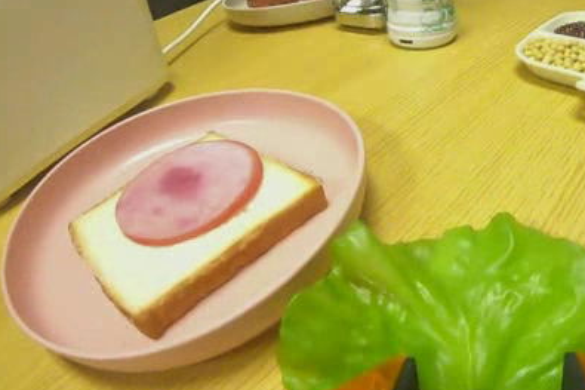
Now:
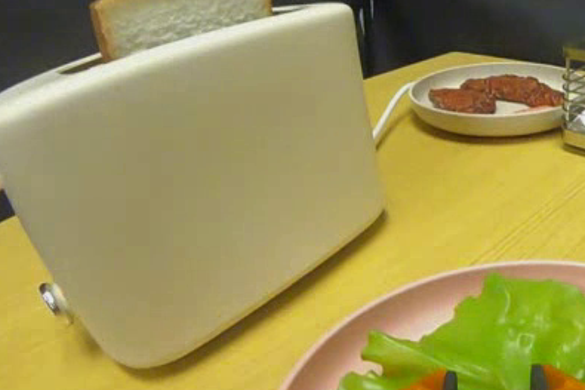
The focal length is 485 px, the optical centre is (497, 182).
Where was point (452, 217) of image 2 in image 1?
[218, 86]
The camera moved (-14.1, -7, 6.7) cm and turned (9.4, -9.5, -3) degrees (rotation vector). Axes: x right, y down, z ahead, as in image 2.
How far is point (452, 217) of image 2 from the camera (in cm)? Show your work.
Same point in image 1: (218, 86)
Lens distortion: too large to triangulate
Estimated depth ≈ 34.2 cm
